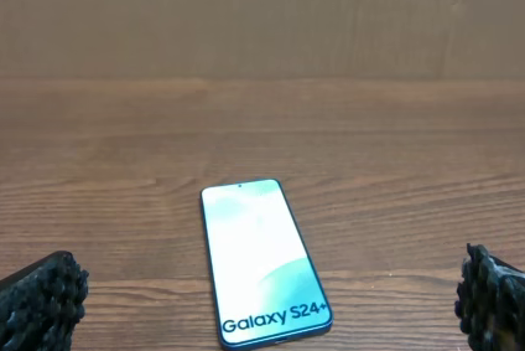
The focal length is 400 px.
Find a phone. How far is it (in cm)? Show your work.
Pixel: (270, 300)
Opposite edges: (211, 270), (310, 257)
Apparent size = sqrt((310 - 211)^2 + (270 - 257)^2) = 100 px
Real size ≈ 7.5 cm
Distance from the camera = focal length * real size / apparent size = 400 * 7.5 / 100 = 30.0 cm
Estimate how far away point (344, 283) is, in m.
0.297
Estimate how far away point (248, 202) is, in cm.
35.9
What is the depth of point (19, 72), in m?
0.602
